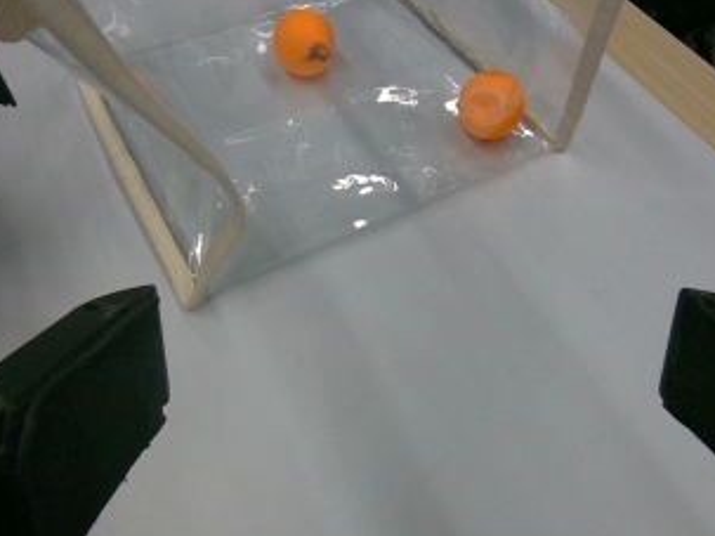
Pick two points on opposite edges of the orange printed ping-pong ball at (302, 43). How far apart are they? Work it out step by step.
Real size ≈ 3.8 cm
Edge pixels: (274, 43), (333, 43)
Size in the image = 333 - 274 = 59 px
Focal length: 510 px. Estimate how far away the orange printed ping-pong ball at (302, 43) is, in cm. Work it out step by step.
Depth = focal length × real size / size in the image = 510 × 3.8 / 59 = 32.8 cm
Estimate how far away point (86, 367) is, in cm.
6.4
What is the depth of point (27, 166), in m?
0.30
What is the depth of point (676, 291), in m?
0.28
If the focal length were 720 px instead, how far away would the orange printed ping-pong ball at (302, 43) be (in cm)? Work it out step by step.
Depth = focal length × real size / size in the image = 720 × 3.8 / 59 = 46.4 cm
